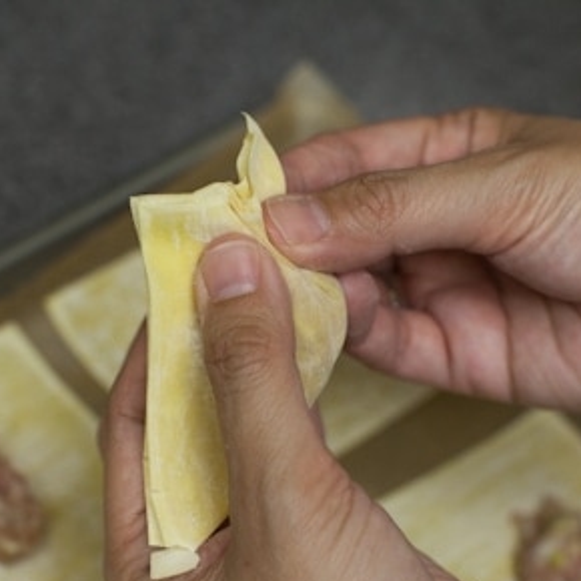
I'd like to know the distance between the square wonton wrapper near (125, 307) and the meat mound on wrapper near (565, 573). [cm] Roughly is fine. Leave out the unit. 14
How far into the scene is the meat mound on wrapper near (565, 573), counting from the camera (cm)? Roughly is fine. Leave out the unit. 48
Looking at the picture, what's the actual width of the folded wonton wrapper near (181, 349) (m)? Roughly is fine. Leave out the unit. 0.04
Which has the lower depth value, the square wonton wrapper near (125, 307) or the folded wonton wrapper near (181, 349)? folded wonton wrapper
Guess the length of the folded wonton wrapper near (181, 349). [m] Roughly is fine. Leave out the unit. 0.10
